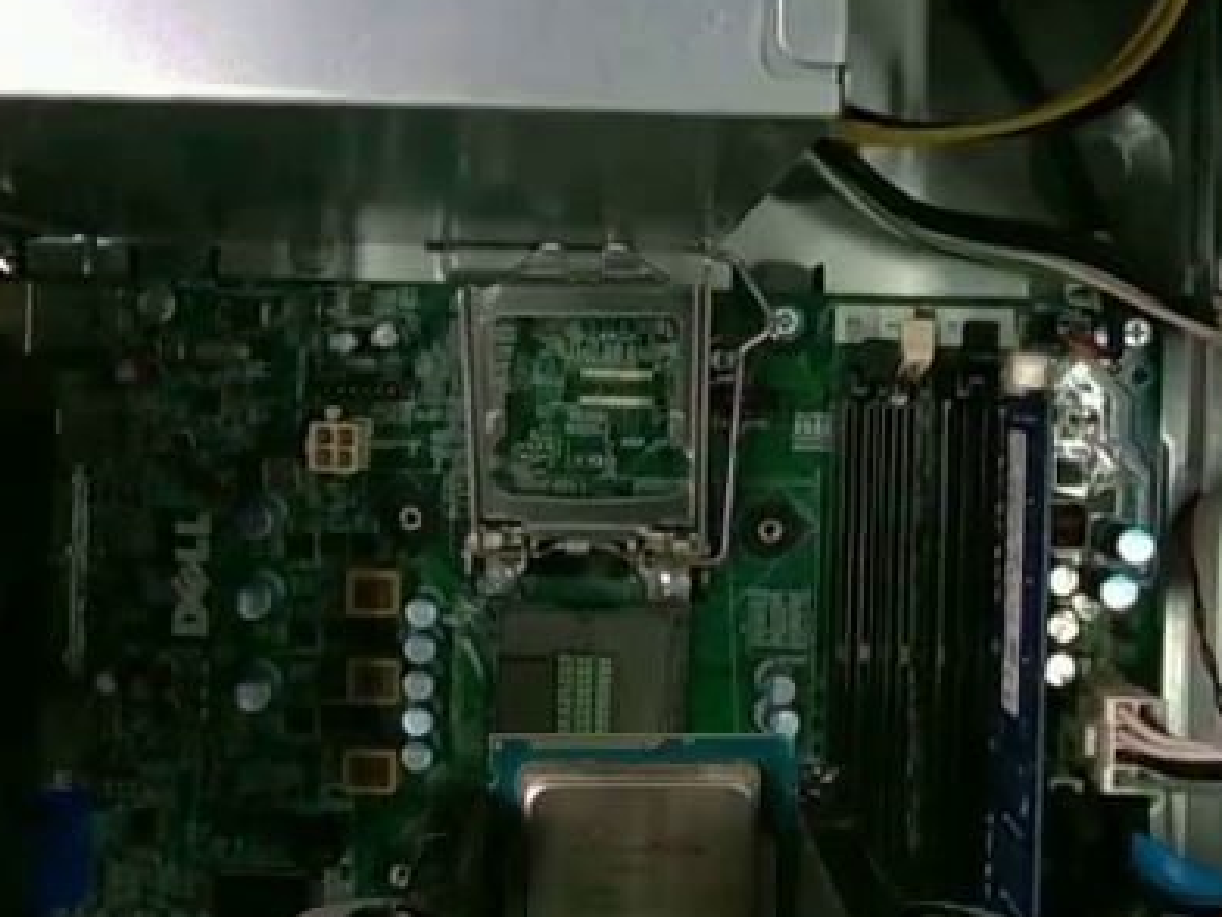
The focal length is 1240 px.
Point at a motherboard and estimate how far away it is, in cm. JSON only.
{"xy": [450, 575], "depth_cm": 25.7}
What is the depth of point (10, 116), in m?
0.130
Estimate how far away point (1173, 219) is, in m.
0.265
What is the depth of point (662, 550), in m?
0.255
